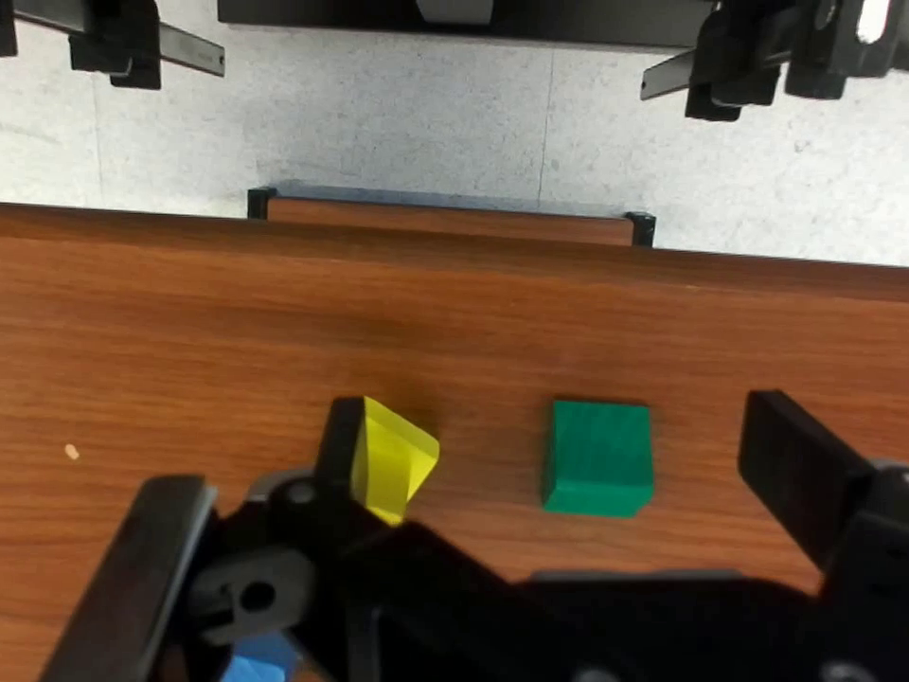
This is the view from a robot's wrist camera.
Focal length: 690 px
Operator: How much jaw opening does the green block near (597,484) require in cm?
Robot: 3.0 cm
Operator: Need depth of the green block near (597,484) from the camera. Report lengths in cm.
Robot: 20.1 cm
